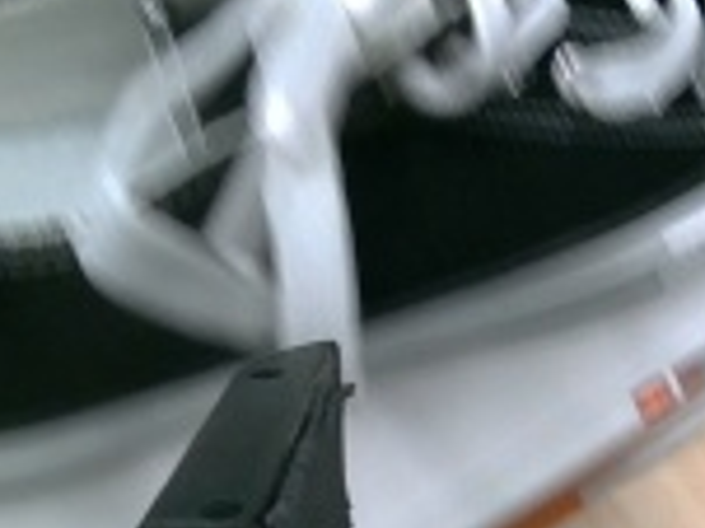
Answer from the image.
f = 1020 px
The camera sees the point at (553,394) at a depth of twenty-one centimetres.
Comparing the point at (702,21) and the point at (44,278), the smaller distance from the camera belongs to the point at (44,278).
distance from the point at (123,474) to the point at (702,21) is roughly fifteen centimetres
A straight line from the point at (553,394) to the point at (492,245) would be four centimetres long.
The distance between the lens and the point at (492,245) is twenty centimetres.
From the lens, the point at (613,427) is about twenty-one centimetres away.
